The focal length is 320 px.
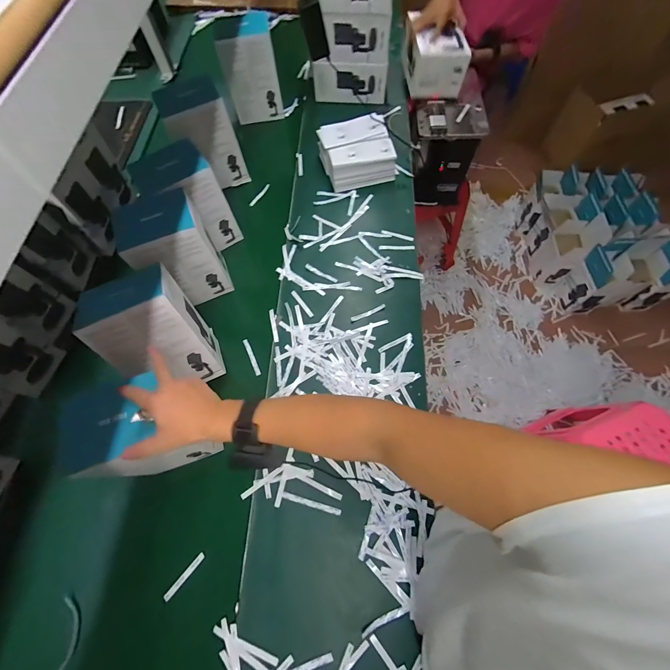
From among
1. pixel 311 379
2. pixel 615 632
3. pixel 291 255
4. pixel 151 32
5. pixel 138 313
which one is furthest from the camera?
pixel 151 32

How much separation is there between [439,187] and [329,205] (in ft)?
1.70

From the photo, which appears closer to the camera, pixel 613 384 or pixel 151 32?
pixel 151 32

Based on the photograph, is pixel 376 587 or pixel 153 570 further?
pixel 153 570

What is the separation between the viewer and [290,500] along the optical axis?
614 millimetres

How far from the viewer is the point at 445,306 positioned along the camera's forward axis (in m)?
1.55

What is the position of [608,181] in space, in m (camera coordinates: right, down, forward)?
(1.206, -0.675, 1.408)

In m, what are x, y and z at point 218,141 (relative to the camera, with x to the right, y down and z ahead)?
(-0.304, -0.505, 0.834)

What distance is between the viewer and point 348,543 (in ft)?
1.92

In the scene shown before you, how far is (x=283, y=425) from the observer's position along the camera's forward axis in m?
0.39

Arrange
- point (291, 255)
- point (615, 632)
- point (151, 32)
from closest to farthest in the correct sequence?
point (615, 632) → point (291, 255) → point (151, 32)

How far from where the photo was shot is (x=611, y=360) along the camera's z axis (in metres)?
1.38

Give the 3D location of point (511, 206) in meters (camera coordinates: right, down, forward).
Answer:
(0.967, -0.704, 1.748)

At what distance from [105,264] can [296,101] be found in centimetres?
81.1

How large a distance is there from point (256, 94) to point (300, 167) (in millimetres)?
281

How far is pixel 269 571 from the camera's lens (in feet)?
1.89

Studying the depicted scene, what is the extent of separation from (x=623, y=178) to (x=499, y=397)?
3.518ft

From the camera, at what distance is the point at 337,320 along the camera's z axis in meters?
0.76

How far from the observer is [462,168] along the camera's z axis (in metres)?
1.07

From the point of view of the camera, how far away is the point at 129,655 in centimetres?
61.5

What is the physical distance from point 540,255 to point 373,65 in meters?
1.11

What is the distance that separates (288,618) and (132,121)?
1434 mm

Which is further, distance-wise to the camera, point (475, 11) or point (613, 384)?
point (613, 384)
